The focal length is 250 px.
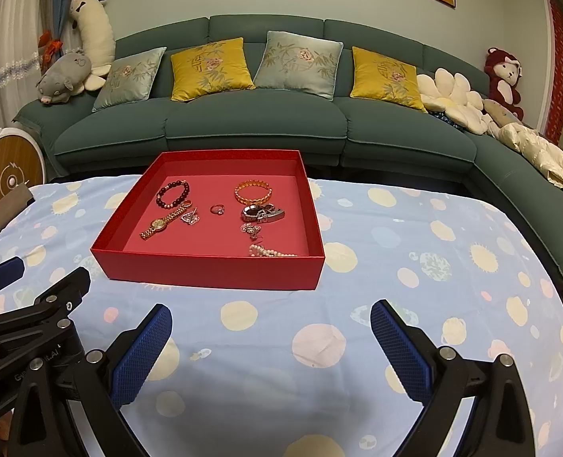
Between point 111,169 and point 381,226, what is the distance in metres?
1.20

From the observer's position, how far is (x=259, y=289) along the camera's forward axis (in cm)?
24.1

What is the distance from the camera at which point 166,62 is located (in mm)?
1071

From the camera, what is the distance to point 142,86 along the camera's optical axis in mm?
993

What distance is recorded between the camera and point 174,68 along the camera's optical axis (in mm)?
1032

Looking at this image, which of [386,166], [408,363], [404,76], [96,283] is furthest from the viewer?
[404,76]

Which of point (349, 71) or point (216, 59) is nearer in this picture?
point (216, 59)

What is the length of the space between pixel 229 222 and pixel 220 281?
0.11 meters

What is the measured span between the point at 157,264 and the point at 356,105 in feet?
3.40

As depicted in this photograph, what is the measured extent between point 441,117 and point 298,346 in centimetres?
134.7

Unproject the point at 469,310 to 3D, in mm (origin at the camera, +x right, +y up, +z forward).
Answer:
(229, -97, 218)

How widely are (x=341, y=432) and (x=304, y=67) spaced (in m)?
1.31

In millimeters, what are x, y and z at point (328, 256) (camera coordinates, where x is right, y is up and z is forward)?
(55, -33, 281)

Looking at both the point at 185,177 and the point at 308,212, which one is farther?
the point at 185,177

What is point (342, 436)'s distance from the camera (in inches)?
5.23

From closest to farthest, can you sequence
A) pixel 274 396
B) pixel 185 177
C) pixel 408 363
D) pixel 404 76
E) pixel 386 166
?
1. pixel 408 363
2. pixel 274 396
3. pixel 185 177
4. pixel 386 166
5. pixel 404 76

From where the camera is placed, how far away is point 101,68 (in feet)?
3.31

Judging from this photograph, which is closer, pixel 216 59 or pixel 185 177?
pixel 185 177

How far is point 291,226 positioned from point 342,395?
0.21 m

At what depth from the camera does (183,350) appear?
183mm

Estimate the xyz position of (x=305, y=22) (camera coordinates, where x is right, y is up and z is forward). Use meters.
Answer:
(0.164, 1.253, 1.094)

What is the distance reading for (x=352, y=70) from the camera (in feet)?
3.69

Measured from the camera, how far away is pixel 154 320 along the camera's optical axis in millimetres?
79
